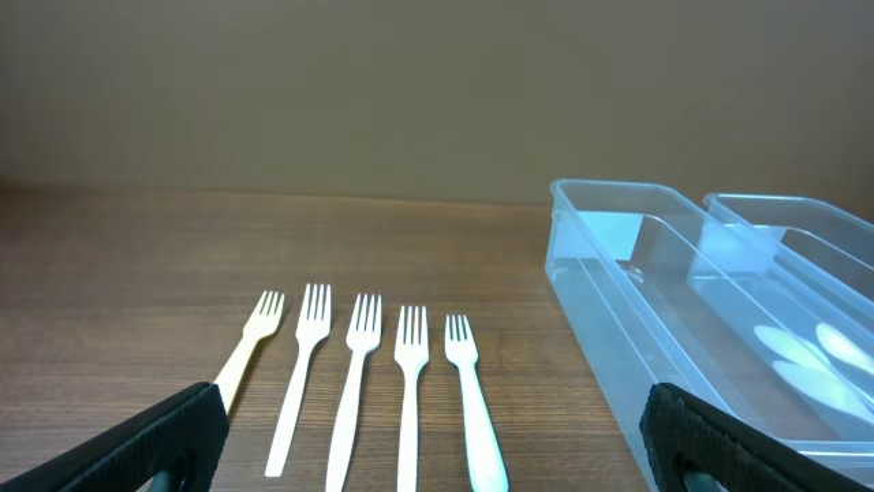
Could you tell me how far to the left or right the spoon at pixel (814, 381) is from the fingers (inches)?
11.8 in right
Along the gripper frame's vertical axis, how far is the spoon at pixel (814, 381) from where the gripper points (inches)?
7.0 in down
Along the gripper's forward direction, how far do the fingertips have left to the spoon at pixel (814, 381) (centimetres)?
19.5 cm
